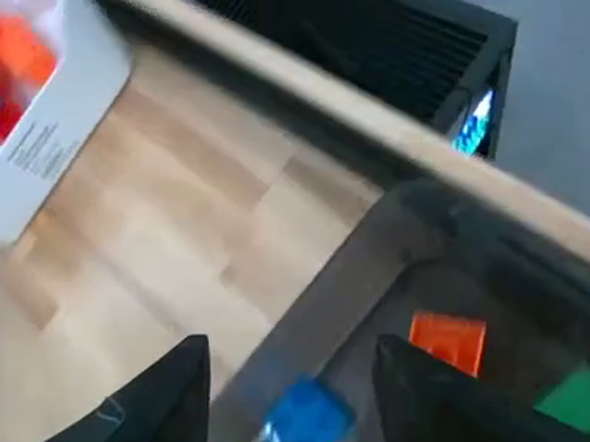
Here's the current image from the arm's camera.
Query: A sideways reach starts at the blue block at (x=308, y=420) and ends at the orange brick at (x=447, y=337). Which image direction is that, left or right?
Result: right
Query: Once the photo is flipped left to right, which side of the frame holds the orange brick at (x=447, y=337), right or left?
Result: left
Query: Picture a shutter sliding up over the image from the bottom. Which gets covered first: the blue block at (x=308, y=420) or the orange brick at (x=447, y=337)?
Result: the blue block
